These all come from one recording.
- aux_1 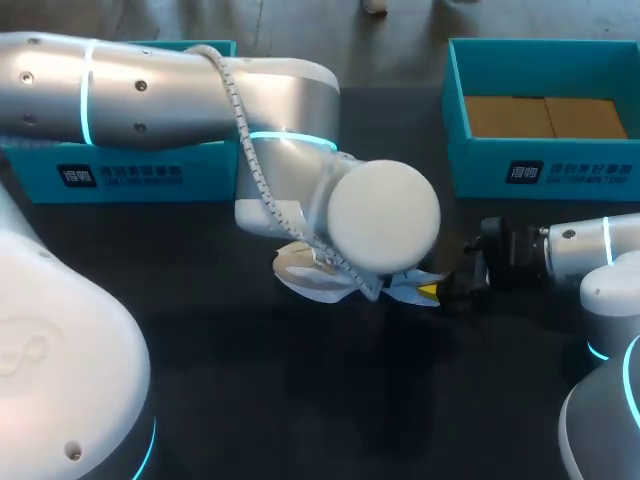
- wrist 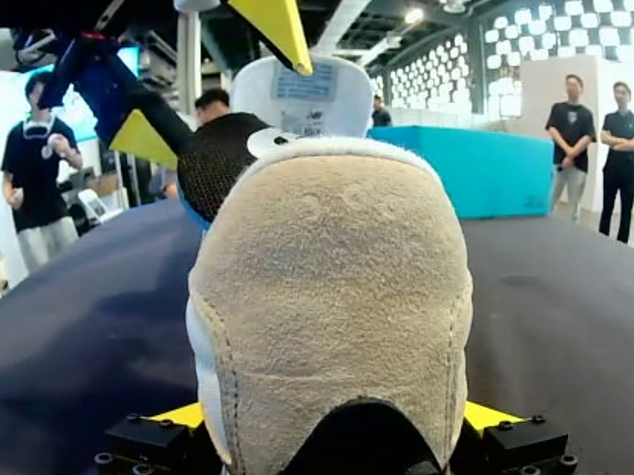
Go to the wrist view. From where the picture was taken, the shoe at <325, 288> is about 0.06 meters away.
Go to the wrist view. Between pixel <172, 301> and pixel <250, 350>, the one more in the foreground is pixel <250, 350>.
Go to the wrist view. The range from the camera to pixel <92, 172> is 3.56 meters.
